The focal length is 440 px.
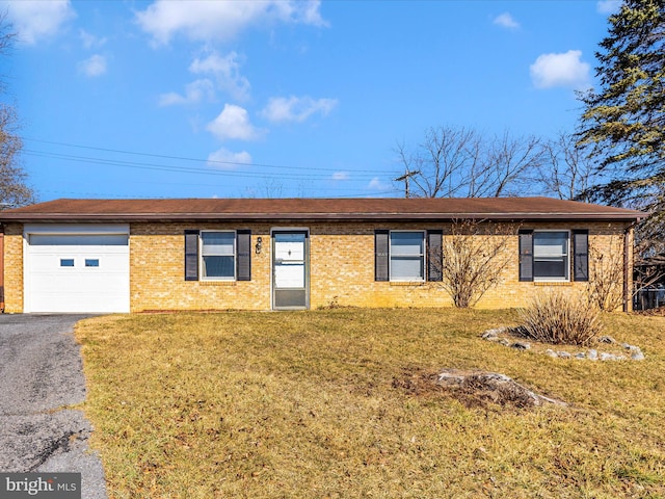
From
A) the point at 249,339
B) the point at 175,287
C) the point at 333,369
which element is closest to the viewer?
the point at 333,369

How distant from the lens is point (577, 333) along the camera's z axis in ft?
24.0

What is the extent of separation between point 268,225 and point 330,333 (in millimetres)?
4845

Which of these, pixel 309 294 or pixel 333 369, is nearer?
pixel 333 369

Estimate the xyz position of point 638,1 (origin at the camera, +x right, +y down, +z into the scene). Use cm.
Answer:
(1191, -965, 1702)

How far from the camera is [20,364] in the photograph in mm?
6023

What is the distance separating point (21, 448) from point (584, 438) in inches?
191

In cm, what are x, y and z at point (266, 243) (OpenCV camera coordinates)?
(-182, -16, 1208)

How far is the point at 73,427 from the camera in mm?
3992

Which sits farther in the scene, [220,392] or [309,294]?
[309,294]

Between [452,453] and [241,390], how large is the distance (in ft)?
8.02

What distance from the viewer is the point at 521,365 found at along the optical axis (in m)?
6.14

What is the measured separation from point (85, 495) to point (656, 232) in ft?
66.8

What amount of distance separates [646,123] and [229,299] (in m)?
17.0

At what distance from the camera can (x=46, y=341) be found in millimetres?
7340

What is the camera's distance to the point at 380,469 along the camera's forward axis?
3.37m

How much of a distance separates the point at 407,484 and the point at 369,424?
39.2 inches

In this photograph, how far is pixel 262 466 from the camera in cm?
340

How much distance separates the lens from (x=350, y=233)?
1212cm

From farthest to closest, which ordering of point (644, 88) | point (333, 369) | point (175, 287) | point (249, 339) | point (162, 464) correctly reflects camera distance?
point (644, 88)
point (175, 287)
point (249, 339)
point (333, 369)
point (162, 464)

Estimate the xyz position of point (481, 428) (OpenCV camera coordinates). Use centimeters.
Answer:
(139, 167, 407)

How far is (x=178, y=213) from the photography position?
461 inches

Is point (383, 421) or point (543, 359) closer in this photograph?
point (383, 421)
